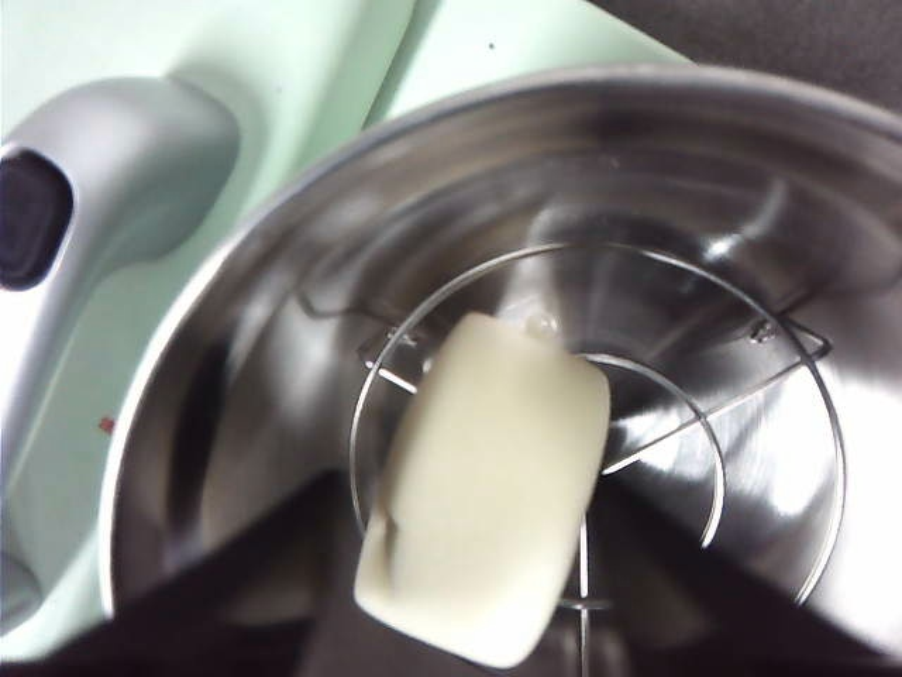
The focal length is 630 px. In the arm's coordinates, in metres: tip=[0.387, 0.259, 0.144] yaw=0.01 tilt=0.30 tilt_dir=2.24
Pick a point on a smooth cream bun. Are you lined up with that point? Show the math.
Smooth cream bun: at (486, 481)
Going straight down, the gripper lands at: (467, 489)
Gap right in the picture ~ 0.006 m
Gap up in the picture ~ 0.008 m
Picture right, in the arm's axes = (cos(yaw), sin(yaw)) = (cos(0.01), sin(0.01)) = (1.000, 0.010)
Picture up, in the arm's axes = (-sin(yaw), cos(yaw)) = (-0.010, 1.000)
Move = gap right * picture right + gap up * picture up = 0.006 * (1.000, 0.010) + 0.008 * (-0.010, 1.000) = (0.006, 0.008) m
Goal = tip + move = (0.387, 0.259) + (0.006, 0.008) = (0.393, 0.267) m
Length of the move = sqrt(0.006**2 + 0.008**2) = 0.010 m
Lined up (within 0.02 m)? 0.010 < 0.02, so yes
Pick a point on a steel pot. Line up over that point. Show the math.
Steel pot: at (255, 325)
Going straight down, the gripper lands at: (467, 489)
Gap right in the picture ~ -0.031 m
Gap up in the picture ~ 0.033 m
Picture right, in the arm's axes = (cos(yaw), sin(yaw)) = (cos(0.01), sin(0.01)) = (1.000, 0.010)
Picture up, in the arm's axes = (-sin(yaw), cos(yaw)) = (-0.010, 1.000)
Move = gap right * picture right + gap up * picture up = -0.031 * (1.000, 0.010) + 0.033 * (-0.010, 1.000) = (-0.031, 0.033) m
Goal = tip + move = (0.387, 0.259) + (-0.031, 0.033) = (0.356, 0.292) m
Length of the move = sqrt((-0.031)**2 + 0.033**2) = 0.045 m
Lined up to begin with (within 0.02 m)? 0.045 >= 0.02, so no
